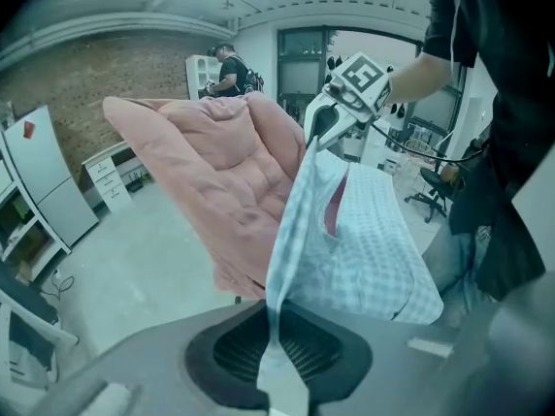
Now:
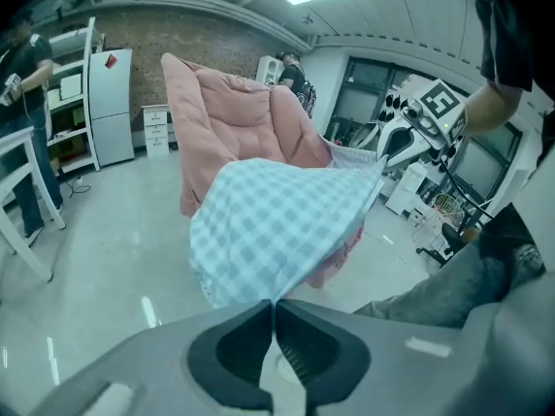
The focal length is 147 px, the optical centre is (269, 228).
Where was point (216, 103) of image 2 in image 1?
[210, 149]
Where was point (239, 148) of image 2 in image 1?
[254, 196]
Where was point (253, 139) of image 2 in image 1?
[257, 173]
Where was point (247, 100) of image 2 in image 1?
[236, 128]
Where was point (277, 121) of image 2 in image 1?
[269, 139]
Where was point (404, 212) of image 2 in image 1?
[379, 166]
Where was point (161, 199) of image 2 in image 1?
[157, 258]
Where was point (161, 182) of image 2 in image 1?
[144, 238]
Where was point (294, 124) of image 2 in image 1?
[288, 137]
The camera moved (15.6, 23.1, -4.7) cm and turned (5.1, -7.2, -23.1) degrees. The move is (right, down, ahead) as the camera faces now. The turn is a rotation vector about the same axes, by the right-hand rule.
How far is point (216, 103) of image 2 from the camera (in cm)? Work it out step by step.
In image 1: (210, 149)
Lens distortion: too large to triangulate
Depth by eye ≈ 40.2 cm
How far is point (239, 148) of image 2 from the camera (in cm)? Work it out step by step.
In image 1: (254, 196)
Lens distortion: too large to triangulate
Depth by eye ≈ 50.5 cm
